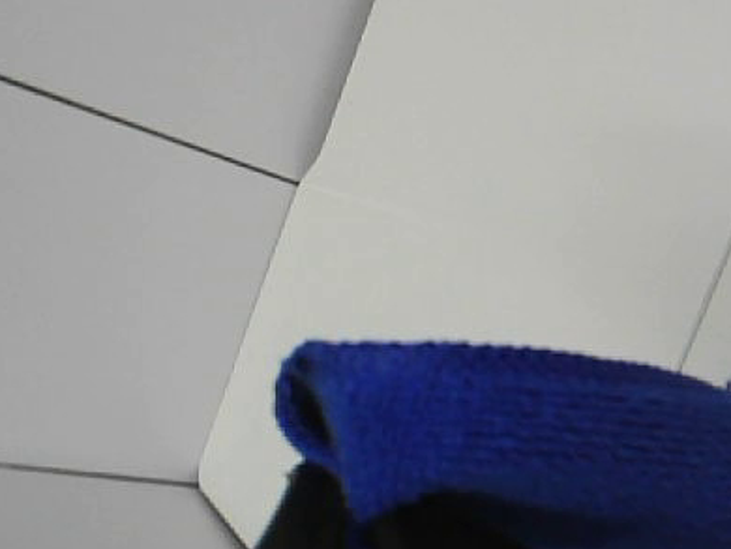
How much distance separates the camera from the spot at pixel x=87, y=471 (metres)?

1.047 m

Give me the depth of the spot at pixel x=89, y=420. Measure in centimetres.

103.9 cm

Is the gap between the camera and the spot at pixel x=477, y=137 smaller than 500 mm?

nope

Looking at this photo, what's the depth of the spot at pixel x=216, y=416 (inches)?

44.3 in

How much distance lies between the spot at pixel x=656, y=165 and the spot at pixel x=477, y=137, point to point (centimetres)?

20.8 cm

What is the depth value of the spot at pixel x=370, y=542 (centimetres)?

10.0 cm

